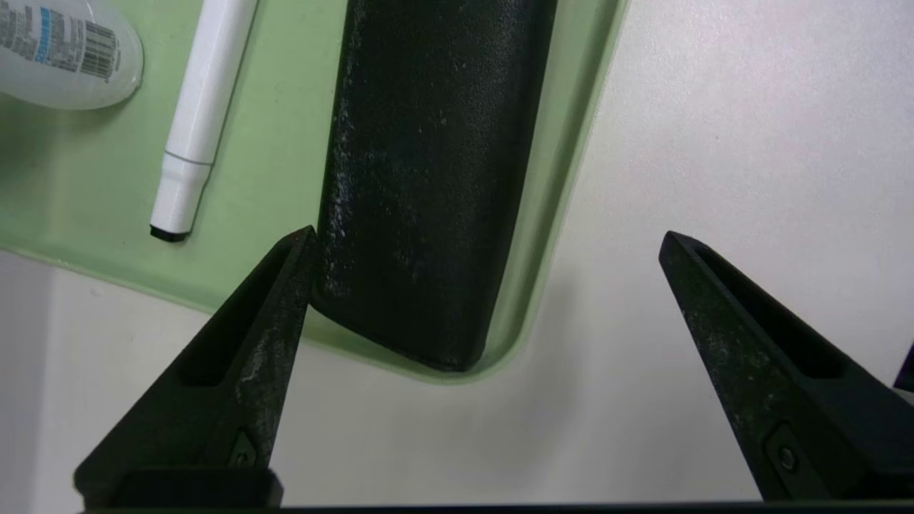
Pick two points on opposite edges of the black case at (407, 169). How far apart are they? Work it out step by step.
Actual size: about 6.7 cm
Edge pixels: (327, 156), (521, 189)
Size in the image = sqrt((521 - 327)^2 + (189 - 156)^2) = 197 px
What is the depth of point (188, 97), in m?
0.179
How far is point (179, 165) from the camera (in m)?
0.183
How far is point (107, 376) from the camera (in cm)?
22.2
